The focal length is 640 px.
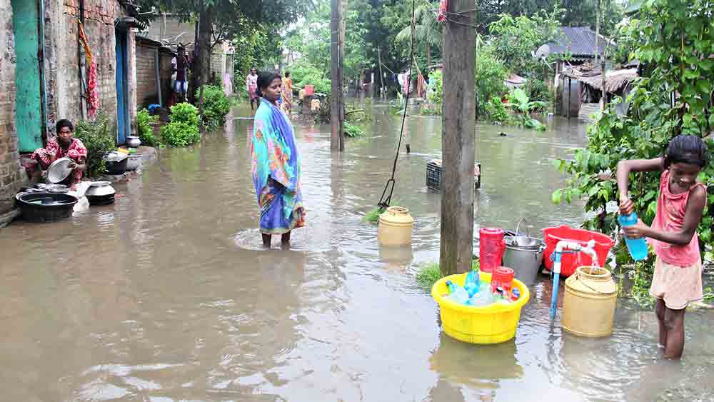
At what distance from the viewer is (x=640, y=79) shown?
19.2 feet

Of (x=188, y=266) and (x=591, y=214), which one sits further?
(x=591, y=214)

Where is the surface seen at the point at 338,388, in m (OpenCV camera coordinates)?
(-0.11, 1.13, 3.85)

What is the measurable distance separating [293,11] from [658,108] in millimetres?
17420

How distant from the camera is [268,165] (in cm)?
643

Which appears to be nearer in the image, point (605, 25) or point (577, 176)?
point (577, 176)

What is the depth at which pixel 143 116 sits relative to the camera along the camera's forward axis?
49.0ft

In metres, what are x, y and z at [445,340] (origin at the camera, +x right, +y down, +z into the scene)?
(0.63, 0.99, 4.53)

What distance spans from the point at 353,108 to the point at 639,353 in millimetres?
21009

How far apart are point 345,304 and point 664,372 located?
2373mm

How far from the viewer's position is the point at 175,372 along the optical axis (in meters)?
3.97

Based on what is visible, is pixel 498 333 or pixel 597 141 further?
pixel 597 141

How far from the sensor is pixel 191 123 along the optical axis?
1605 cm

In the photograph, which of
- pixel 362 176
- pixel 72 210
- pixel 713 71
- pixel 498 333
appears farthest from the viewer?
pixel 362 176

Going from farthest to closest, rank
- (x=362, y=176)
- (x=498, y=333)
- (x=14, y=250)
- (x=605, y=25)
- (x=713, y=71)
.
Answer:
(x=605, y=25)
(x=362, y=176)
(x=14, y=250)
(x=713, y=71)
(x=498, y=333)

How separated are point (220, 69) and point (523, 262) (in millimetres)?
32192

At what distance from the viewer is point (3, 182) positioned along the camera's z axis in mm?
7504

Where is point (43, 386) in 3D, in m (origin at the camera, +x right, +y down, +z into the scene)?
(-1.84, 1.09, 3.76)

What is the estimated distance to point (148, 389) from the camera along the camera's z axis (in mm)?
3756

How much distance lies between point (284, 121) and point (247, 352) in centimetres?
288

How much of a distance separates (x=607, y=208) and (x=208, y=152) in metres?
8.92

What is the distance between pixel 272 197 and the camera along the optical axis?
656 cm

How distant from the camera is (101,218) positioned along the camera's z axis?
7945 millimetres
